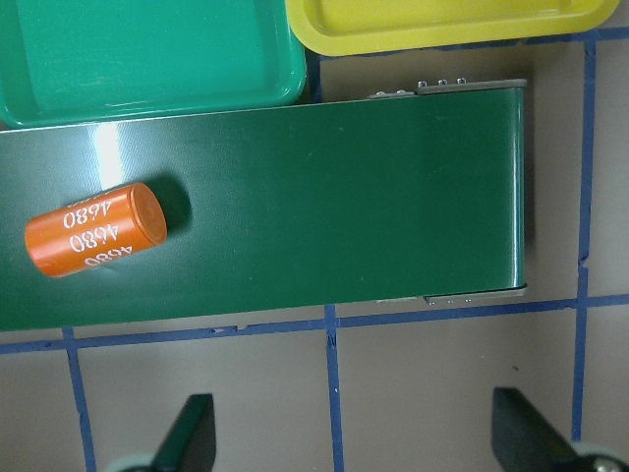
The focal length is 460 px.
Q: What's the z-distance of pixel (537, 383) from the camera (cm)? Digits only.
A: 44.5
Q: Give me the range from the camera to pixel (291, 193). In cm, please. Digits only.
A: 33.6
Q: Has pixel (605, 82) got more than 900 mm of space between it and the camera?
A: No
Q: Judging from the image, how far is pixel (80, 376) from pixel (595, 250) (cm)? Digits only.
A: 49.7
